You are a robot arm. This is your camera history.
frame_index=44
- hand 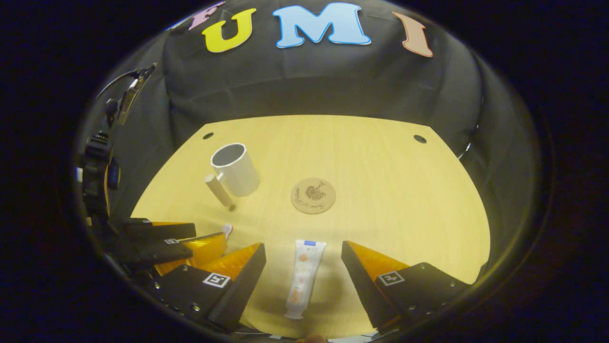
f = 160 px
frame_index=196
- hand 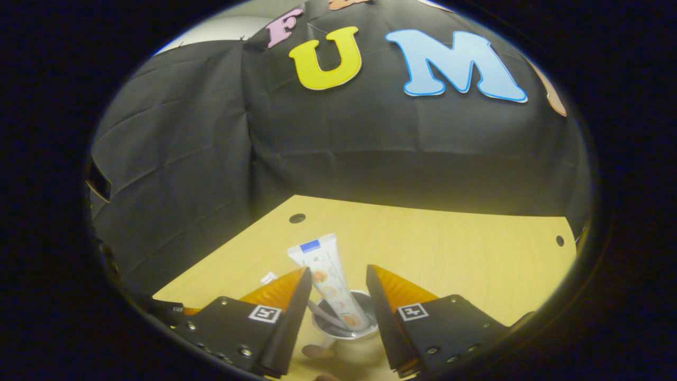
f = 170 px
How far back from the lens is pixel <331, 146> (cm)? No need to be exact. That's 57 cm.
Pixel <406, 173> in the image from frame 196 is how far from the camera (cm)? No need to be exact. The camera is 47 cm from pixel <406, 173> in the image from frame 196.
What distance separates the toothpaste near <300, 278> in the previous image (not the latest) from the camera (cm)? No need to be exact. Roughly 17 cm.
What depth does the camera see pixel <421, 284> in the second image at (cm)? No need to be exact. Pixel <421, 284> in the second image sits about 23 cm away.
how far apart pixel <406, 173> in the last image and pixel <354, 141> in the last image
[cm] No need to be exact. I get 20 cm.
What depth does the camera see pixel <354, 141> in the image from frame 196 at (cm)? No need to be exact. 52 cm from the camera.
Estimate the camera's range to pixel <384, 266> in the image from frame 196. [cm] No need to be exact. 29 cm or so.
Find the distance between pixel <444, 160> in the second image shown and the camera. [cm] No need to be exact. Pixel <444, 160> in the second image shown sits about 39 cm away.
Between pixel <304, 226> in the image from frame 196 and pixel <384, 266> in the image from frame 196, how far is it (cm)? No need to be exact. I'd say 27 cm.
